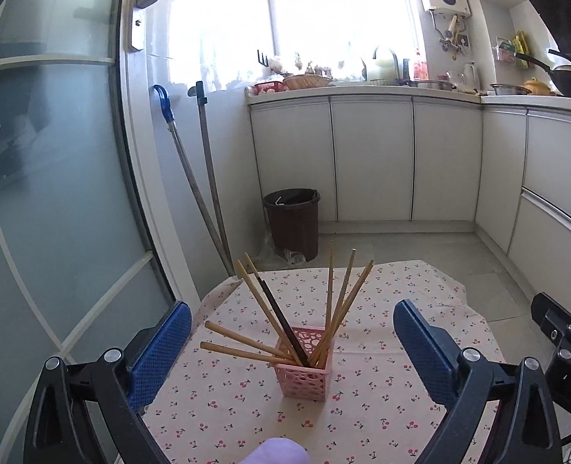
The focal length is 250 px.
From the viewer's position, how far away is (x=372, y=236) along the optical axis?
1.292 metres

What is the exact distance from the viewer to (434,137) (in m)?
0.992

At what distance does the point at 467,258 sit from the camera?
96.8cm

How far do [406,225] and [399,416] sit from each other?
113.5cm

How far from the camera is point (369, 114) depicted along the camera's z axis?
1030mm

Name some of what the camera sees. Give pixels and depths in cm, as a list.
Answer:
- pink basket (304, 379): 28.9 cm
- splayed chopsticks (267, 313): 31.6 cm

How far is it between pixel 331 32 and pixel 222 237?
166.6 cm

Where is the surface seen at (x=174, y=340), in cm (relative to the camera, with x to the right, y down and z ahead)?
(-4.6, 4.4, 8.8)

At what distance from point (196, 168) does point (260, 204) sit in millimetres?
589

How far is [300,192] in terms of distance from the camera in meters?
1.227

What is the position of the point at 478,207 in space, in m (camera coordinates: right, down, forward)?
(1.045, -0.139, 1.057)

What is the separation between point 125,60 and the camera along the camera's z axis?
286 mm

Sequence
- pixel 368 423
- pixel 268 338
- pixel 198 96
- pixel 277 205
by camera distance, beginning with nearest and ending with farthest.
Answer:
pixel 368 423 < pixel 268 338 < pixel 198 96 < pixel 277 205

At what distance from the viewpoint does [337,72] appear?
1.448 metres

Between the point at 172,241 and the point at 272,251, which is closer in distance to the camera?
the point at 172,241

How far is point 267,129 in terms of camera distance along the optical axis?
117.2 cm

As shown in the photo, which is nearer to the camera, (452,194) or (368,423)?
(368,423)

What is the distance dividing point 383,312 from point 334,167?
0.872 meters
